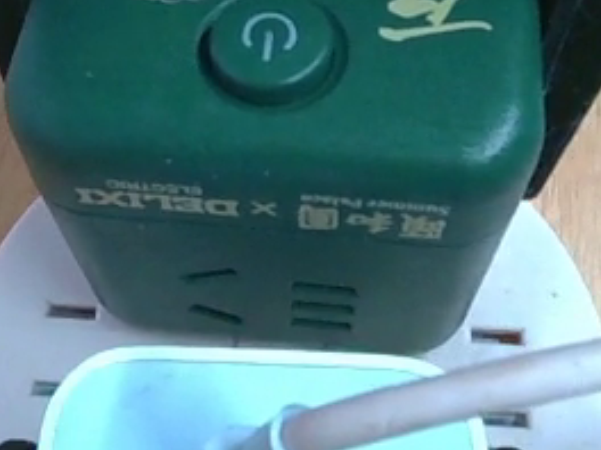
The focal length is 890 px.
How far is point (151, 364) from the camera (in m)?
0.086
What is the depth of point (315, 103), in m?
0.089
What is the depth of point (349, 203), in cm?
9.0
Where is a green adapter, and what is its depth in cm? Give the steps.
Position in the image: (276, 73)
Opposite edges: (15, 56), (541, 80)
Span in the image = sqrt((541 - 15)^2 + (80 - 56)^2) = 527 px
True span ≈ 5.4 cm
Depth = focal length * true span / span in the image = 890 * 5.4 / 527 = 9.1 cm
